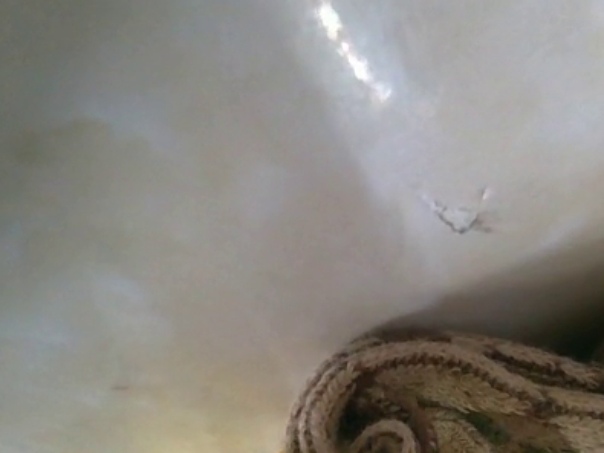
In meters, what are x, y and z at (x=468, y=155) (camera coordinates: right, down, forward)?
(0.018, -0.008, 0.064)

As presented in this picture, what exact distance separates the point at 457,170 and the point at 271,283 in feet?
0.080

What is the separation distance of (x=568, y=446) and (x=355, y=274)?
4.6 cm

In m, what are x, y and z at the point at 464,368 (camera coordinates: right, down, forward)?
(0.022, 0.020, 0.080)

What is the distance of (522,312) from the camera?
0.088m

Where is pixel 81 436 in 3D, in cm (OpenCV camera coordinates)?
(-2.9, 2.8, 7.9)

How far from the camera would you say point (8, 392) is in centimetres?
7.0

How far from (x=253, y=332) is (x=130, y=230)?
22 millimetres

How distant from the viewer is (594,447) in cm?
8.5

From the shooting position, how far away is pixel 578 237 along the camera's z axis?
79 mm

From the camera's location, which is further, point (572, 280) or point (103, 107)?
point (572, 280)

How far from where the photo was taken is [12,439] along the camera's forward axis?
76 mm

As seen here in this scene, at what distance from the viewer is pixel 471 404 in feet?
0.273

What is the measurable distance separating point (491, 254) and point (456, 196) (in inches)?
0.53

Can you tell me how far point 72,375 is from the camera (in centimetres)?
7.0

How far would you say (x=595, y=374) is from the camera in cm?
8.7

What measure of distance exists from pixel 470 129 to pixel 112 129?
0.112 feet

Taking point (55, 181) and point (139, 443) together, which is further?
point (139, 443)

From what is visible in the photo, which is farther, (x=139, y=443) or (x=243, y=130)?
(x=139, y=443)

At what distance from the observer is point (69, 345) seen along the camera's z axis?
6.7 cm
